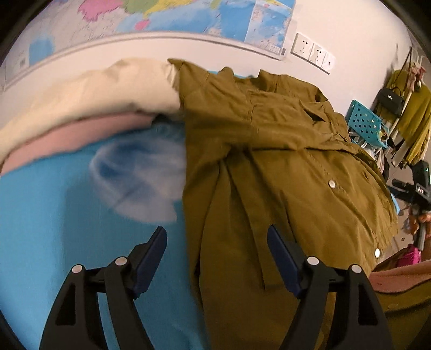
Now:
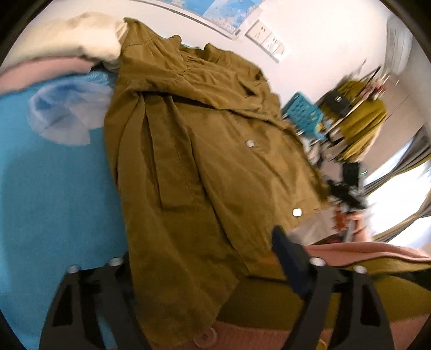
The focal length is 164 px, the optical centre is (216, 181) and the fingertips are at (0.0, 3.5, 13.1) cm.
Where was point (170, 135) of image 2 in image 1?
[264, 204]
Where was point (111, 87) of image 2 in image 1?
[182, 143]
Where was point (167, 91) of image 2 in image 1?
[246, 147]
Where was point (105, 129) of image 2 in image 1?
[185, 210]
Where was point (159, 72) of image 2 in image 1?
[233, 126]
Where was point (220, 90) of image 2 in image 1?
[293, 127]
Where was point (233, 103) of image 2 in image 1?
[309, 140]
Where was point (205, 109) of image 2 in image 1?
[284, 153]
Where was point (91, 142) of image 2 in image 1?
[178, 219]
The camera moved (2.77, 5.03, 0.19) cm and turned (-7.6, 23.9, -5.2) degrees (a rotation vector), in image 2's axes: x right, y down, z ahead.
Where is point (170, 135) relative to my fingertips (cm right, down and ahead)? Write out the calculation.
In image 1: (264, 204)
Lens distortion: small
With the camera's turn undone = (264, 204) rotated by (7.6, -23.9, 5.2) degrees = (193, 182)
Parallax in y = 182 - 135 = 47 px
Pixels from centre = 182 - 181 = 1 px
Depth = (focal length * move down - pixels from centre * move ahead) / parallax = (164 * 5.03 - 1 * 0.19) / 47 = (824.92 - 0.19) / 47 = 824.73 / 47 = 17.5 cm
Right of the camera ≈ -5.2 cm
Down from the camera ≈ -5.3 cm
From the fingertips = (right, down, depth) - fingertips = (-5.2, -5.3, 17.5) - (0.0, 3.5, 13.1) = (-5.2, -8.8, 4.4) cm
Is that point where the fingertips would close? no
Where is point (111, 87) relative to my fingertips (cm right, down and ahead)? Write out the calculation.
In image 1: (182, 143)
Lens distortion: too large to triangulate
Estimated depth ≈ 17.9 cm
Right of the camera ≈ -15.8 cm
Down from the camera ≈ -14.2 cm
From the fingertips = (right, down, depth) - fingertips = (-15.8, -14.2, 17.9) - (0.0, 3.5, 13.1) = (-15.8, -17.7, 4.8) cm
Is that point where the fingertips would close? no
